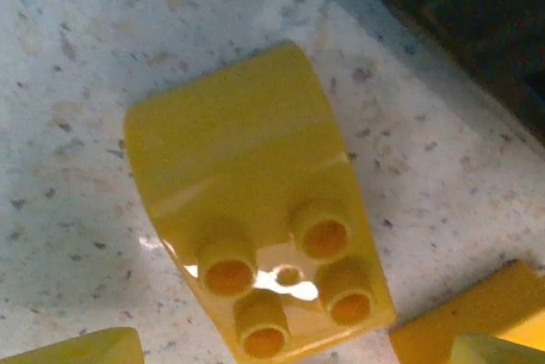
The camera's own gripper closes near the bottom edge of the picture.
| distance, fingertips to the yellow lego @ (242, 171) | 4.4 cm |
